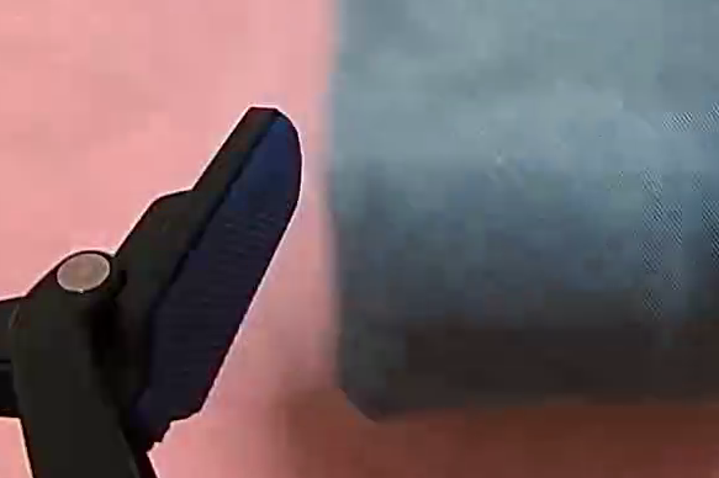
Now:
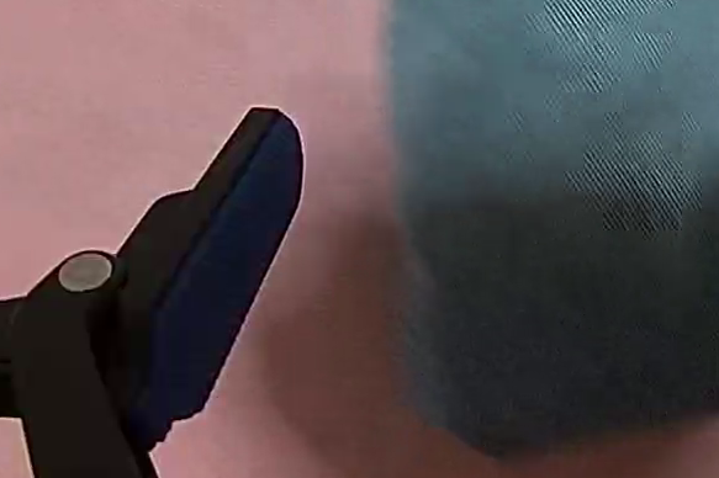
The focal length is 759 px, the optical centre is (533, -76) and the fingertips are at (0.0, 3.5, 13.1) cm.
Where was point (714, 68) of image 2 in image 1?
[626, 66]
